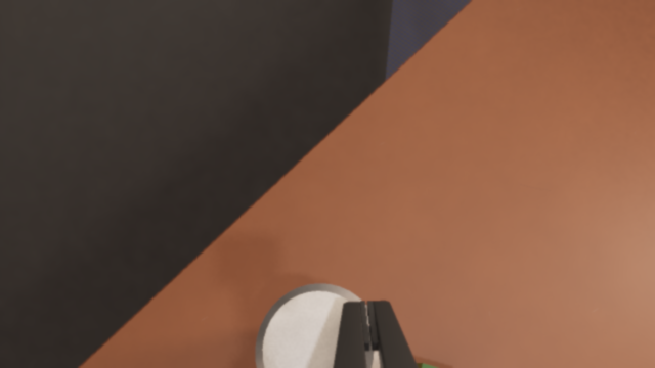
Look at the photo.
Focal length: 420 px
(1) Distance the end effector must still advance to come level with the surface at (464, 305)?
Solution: About 10.0cm
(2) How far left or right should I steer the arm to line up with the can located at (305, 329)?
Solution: Left: 2.4cm
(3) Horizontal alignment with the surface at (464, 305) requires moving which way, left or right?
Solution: Right
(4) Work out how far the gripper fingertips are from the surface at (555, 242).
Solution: About 21.6cm
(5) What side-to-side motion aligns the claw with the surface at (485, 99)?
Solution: Right: 12.4cm
